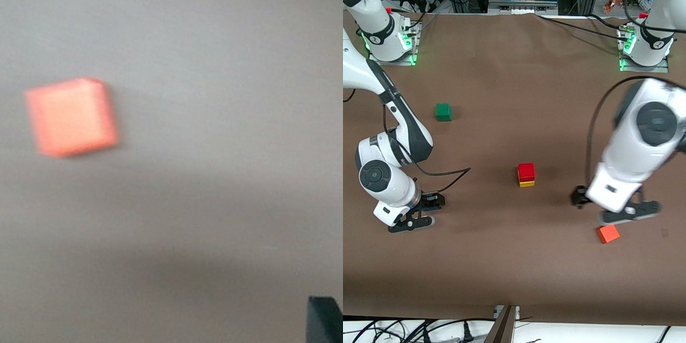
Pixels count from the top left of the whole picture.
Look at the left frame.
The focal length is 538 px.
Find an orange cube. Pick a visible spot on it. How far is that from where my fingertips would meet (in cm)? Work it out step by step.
Where the fingertips would meet: at (150, 308), depth ≈ 16.4 cm
Orange cube: at (69, 118), depth ≈ 39.4 cm
Forward = object depth - fingertip depth = 39.4 - 16.4 = 23.0 cm
Right of the fingertips ≈ -7.3 cm
Down from the fingertips ≈ -5.3 cm
Distance = √(forward² + right² + down²) = √(23.0² + (-7.3)² + (-5.3)²) = 24.7 cm
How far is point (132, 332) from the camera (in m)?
0.447
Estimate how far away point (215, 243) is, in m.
0.449
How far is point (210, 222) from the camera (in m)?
0.448
